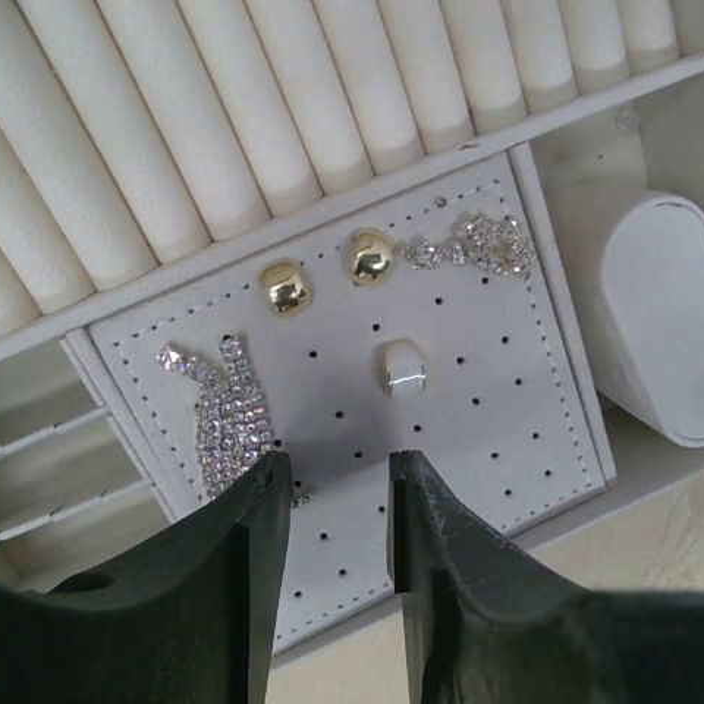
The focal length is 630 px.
To put a marker next to the tiny gold earring at (x=282, y=279) on the side farthest from the sparkly silver earring at (x=489, y=242), should it go on the left or right of the tiny gold earring at (x=282, y=279) in the photo?

left

If the sparkly silver earring at (x=489, y=242) stays put and the tiny gold earring at (x=282, y=279) is nudged so they touch, which way is the tiny gold earring at (x=282, y=279) nudged, right or left, as the camera sees it?

right

